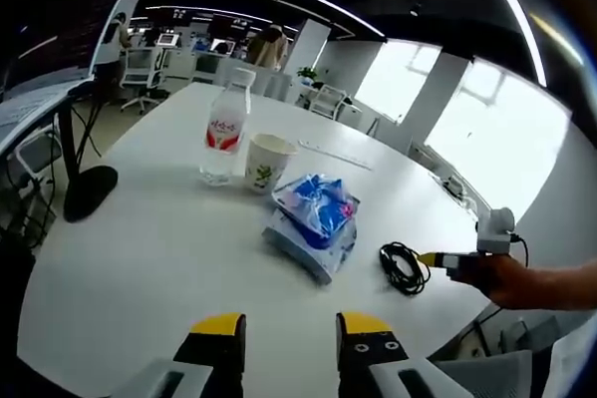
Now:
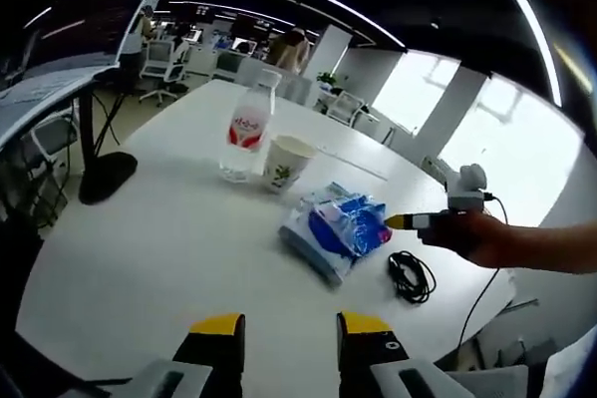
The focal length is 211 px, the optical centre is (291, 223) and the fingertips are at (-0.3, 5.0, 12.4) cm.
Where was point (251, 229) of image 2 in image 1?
[236, 233]
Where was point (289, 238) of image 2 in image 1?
[275, 239]
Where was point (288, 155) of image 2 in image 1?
[268, 154]
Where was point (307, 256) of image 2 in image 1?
[294, 256]
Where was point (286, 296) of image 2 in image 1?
[276, 298]
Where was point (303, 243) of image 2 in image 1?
[289, 243]
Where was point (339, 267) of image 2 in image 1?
[328, 264]
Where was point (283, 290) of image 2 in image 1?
[272, 292]
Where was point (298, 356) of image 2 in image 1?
[294, 359]
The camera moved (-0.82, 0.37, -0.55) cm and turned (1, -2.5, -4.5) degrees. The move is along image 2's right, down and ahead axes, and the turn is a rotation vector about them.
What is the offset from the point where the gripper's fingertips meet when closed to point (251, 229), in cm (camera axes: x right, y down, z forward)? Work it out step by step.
In image 1: (236, 233)
Lens distortion: small
Without the rotation = (236, 233) rotated by (-1, 2.5, 4.5) degrees = (245, 233)
Shift in x = 245 - 251 = -6 px, too small to triangulate
Depth by eye ≈ 26.3 cm
Right of the camera = (x - centre x) × depth / focal length = (251 - 291) × 26.3 / 211 = -5.0 cm
Down from the camera = (y - centre y) × depth / focal length = (229 - 223) × 26.3 / 211 = 0.7 cm
From the fingertips = (right, down, depth) - fingertips = (-5.0, 0.7, 26.3) - (-0.3, 5.0, 12.4) = (-4.7, -4.3, 13.9) cm
Would closing now pinch that exact spot? no
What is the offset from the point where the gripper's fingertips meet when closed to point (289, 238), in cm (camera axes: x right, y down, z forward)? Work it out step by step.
In image 1: (275, 239)
Lens distortion: small
Without the rotation = (275, 239) rotated by (-1, 2.5, 4.5) degrees = (283, 242)
Shift in x = 283 - 289 = -6 px, too small to triangulate
Depth by eye ≈ 25.4 cm
Right of the camera = (x - centre x) × depth / focal length = (289 - 291) × 25.4 / 211 = -0.2 cm
Down from the camera = (y - centre y) × depth / focal length = (238 - 223) × 25.4 / 211 = 1.8 cm
From the fingertips = (right, down, depth) - fingertips = (-0.2, 1.8, 25.4) - (-0.3, 5.0, 12.4) = (0.1, -3.2, 13.0) cm
Would closing now pinch that exact spot? no
